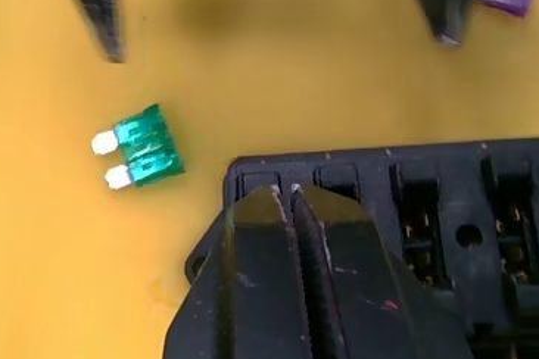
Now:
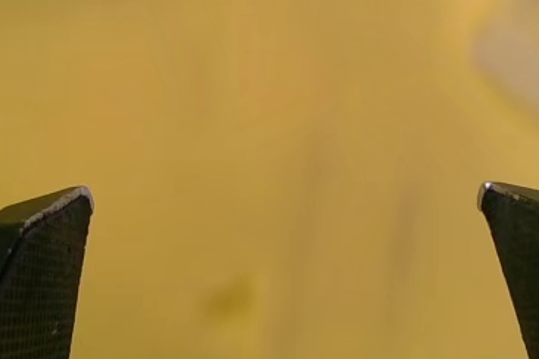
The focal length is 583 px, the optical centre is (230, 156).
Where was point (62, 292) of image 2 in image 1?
on the gripper
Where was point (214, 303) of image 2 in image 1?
out of view
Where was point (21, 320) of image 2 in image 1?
on the gripper
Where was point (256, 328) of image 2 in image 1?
out of view
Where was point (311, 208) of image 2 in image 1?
out of view
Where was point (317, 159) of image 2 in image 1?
out of view
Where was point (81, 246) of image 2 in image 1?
on the gripper
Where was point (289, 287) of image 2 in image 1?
out of view
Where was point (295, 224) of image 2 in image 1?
out of view
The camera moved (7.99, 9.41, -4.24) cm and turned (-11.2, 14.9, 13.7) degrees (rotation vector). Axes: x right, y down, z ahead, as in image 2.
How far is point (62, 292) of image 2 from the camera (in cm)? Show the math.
In image 1: it moves with the camera, so can't triangulate
Depth by eye ≈ 8.7 cm
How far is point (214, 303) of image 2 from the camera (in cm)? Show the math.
In image 1: out of view, so can't triangulate
Depth by eye ≈ 14.7 cm
